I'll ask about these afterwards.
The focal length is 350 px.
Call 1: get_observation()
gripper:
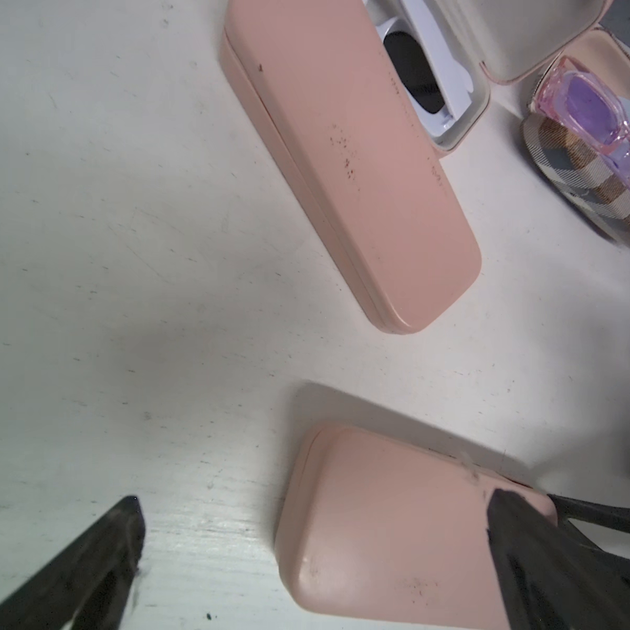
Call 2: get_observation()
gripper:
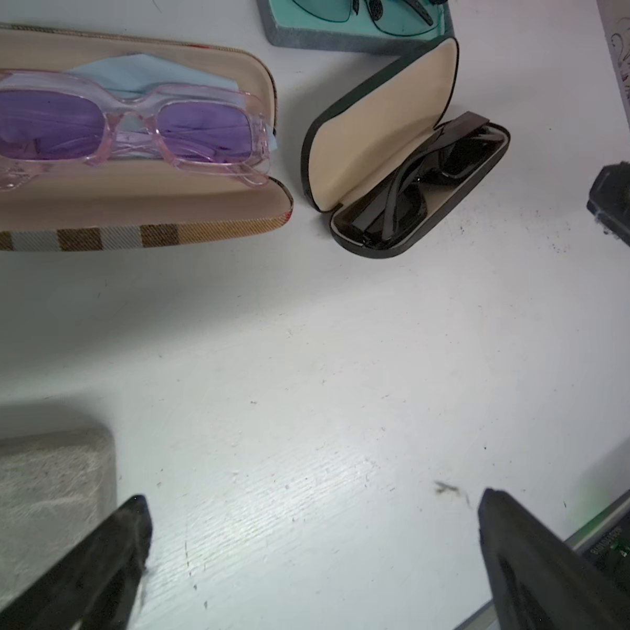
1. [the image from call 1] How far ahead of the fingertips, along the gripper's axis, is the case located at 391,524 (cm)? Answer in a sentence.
The approach depth from the fingertips to the case located at 391,524 is about 3.9 cm.
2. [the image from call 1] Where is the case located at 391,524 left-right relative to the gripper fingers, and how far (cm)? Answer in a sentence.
With respect to the gripper tips, the lateral displacement of the case located at 391,524 is 3.1 cm right.
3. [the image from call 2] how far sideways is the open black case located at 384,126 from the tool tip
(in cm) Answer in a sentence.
I need to move sideways to line up with the open black case located at 384,126, and the move is 4.5 cm right.
